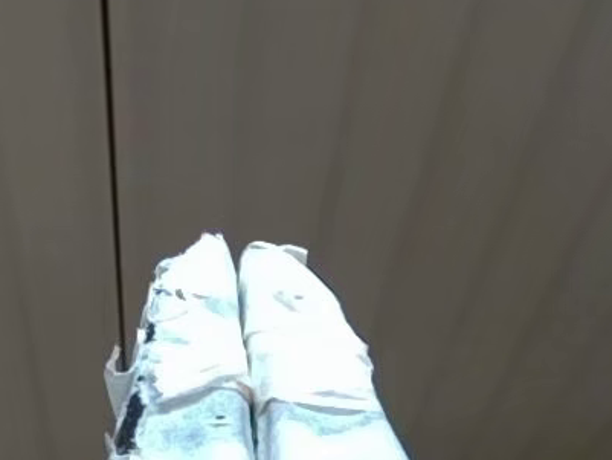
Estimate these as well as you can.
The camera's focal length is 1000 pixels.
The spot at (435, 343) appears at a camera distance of 61 cm.
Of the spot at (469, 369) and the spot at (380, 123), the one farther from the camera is the spot at (469, 369).
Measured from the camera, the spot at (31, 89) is 42 cm away.
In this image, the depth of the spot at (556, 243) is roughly 55 cm.
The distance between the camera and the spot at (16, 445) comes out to 66 cm.
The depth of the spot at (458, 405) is 67 cm.
